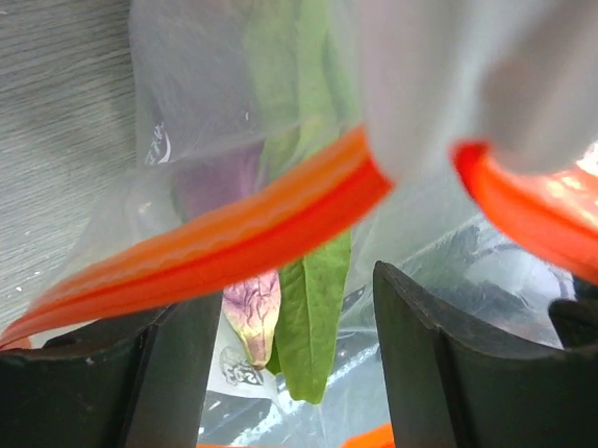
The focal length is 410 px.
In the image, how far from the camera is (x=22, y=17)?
0.182 meters

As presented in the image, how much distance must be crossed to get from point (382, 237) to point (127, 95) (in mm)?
281

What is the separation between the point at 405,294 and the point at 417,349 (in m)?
0.018

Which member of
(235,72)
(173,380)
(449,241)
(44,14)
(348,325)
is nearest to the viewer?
(173,380)

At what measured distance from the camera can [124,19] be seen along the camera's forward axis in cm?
20.4

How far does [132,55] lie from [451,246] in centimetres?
42.4

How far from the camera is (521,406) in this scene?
5.4cm

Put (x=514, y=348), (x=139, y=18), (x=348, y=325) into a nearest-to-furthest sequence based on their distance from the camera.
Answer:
(x=514, y=348)
(x=139, y=18)
(x=348, y=325)

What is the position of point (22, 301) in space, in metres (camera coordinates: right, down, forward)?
(-0.164, 0.046, 0.241)

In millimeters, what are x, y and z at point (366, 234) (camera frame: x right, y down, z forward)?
(66, 11, 402)

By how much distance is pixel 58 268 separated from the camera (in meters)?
0.244

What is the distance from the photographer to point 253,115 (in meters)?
0.262

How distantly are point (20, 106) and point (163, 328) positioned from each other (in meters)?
0.174

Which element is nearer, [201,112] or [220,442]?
[201,112]

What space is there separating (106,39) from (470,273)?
1.571 feet

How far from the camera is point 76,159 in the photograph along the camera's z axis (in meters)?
0.222

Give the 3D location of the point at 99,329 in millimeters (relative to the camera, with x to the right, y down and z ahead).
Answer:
(-40, 21, 82)

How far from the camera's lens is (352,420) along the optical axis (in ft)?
1.916

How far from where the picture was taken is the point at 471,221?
0.516 meters

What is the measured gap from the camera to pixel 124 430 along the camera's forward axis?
69 mm

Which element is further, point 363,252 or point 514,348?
point 363,252

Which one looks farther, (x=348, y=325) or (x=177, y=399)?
(x=348, y=325)

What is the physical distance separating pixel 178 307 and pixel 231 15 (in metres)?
0.191
